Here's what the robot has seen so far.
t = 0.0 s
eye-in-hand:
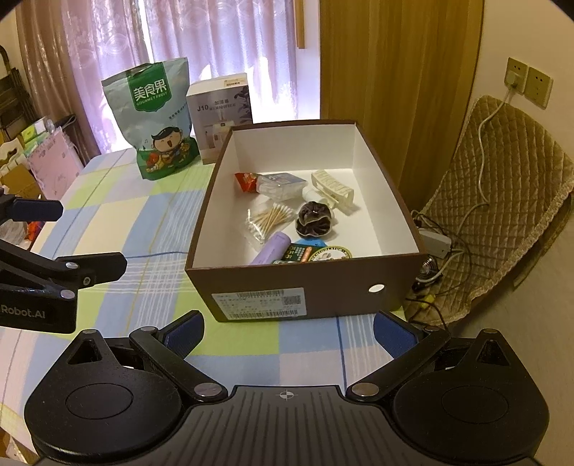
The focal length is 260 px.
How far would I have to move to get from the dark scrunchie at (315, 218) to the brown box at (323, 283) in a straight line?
14.5 cm
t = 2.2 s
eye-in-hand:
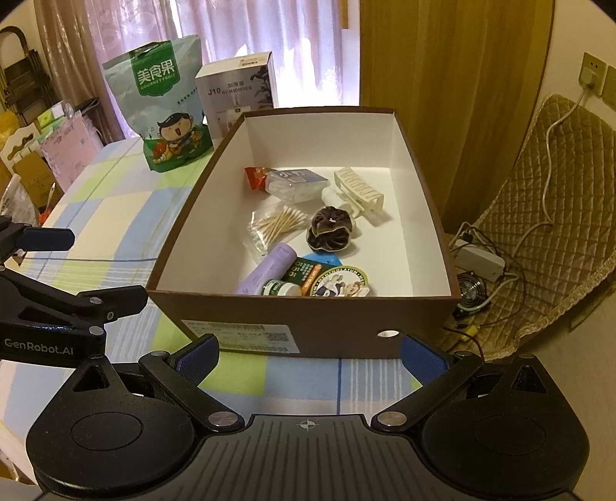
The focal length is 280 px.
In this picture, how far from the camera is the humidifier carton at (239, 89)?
42.0 cm
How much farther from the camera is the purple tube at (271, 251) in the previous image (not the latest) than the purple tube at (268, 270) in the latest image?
5.0 cm
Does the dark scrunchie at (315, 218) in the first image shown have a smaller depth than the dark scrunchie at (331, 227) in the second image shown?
No
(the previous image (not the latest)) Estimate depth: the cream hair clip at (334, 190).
42.2 cm
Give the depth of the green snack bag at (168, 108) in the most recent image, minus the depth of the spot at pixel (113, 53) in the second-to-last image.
-54.6 cm
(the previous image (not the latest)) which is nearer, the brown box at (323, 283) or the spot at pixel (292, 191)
The brown box at (323, 283)
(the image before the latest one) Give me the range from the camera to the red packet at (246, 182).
47.2 cm
